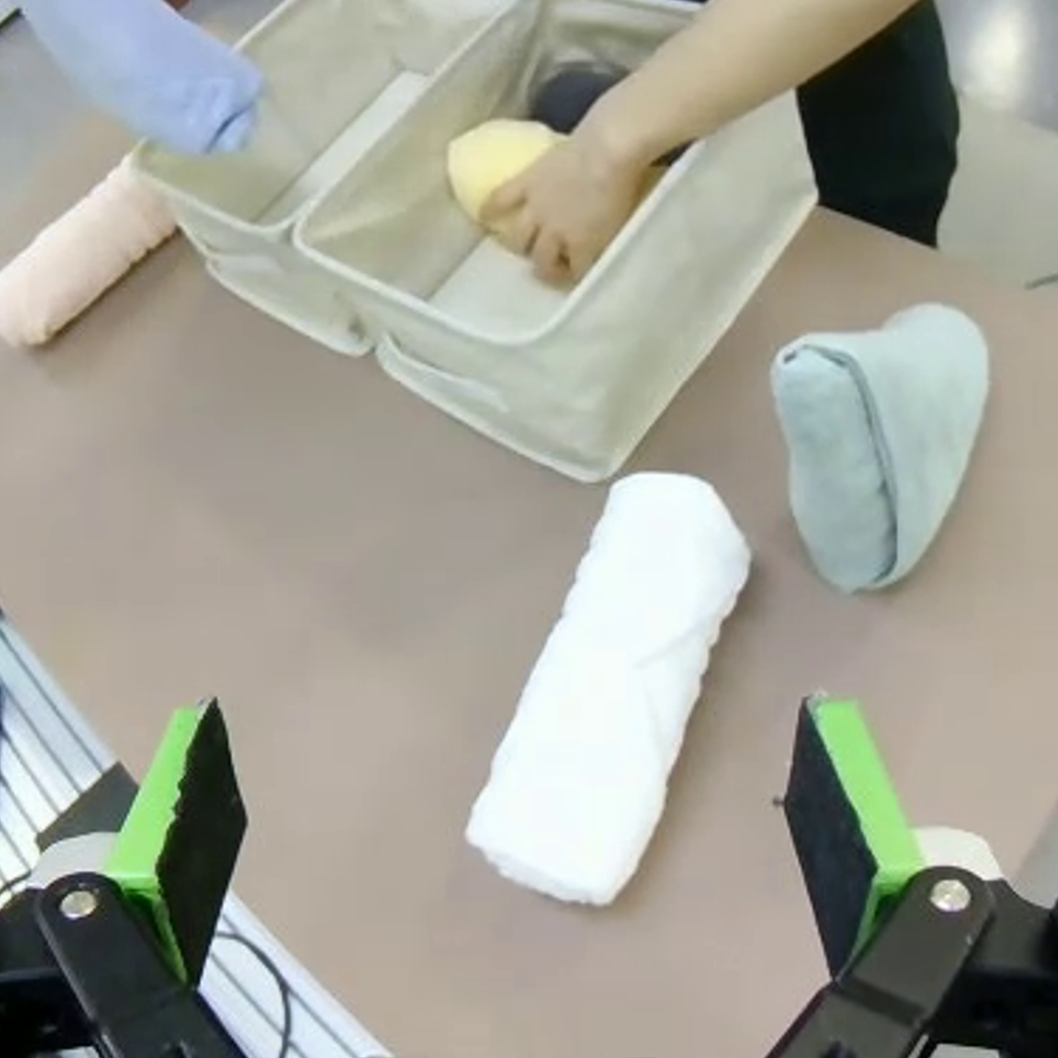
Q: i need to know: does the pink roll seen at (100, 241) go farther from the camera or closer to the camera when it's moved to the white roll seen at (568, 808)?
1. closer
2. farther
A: 1.
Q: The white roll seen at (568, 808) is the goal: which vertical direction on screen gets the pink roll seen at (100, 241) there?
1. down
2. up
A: 1.
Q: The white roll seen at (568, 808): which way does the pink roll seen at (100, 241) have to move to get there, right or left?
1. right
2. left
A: 1.
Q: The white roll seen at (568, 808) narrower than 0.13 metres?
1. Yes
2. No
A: 1.
